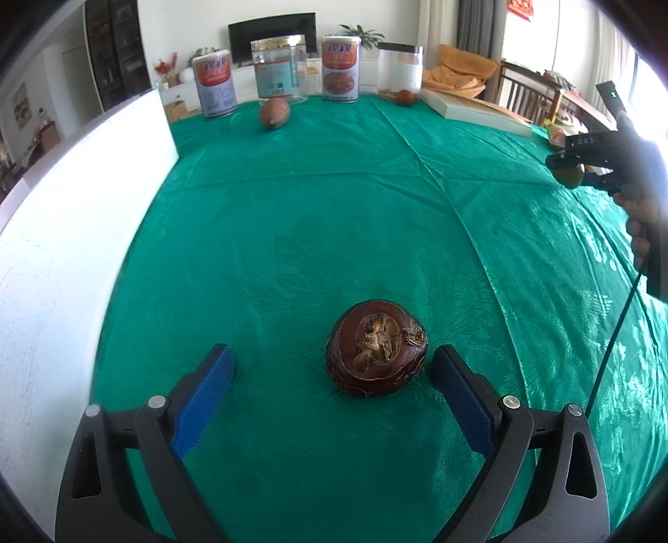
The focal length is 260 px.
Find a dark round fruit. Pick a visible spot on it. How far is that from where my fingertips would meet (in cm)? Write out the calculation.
Where the fingertips would meet: pixel (330, 343), depth ≈ 13.1 cm
Dark round fruit: pixel (376, 346), depth ≈ 9.6 cm
Forward = object depth − fingertip depth = 9.6 − 13.1 = -3.5 cm
Right of the fingertips ≈ 1.8 cm
Down from the fingertips ≈ -0.8 cm
Straight-line distance = √(forward² + right² + down²) = √((-3.5)² + 1.8² + (-0.8)²) = 4.0 cm
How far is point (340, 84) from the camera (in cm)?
33.4
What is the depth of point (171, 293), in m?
0.139
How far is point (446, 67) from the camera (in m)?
1.497
